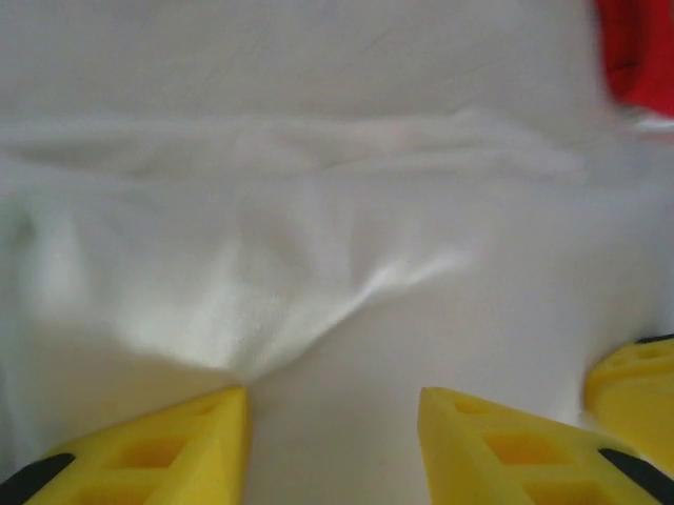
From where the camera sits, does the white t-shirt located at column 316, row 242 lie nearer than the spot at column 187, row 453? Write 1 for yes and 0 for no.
0

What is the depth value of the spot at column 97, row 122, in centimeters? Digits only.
10.3

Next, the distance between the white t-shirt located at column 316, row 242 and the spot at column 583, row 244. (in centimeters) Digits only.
20.4

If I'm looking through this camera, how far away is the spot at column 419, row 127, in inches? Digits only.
6.9

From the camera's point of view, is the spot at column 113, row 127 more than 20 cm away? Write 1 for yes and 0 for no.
0

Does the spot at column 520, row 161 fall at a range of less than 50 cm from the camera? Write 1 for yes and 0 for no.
1

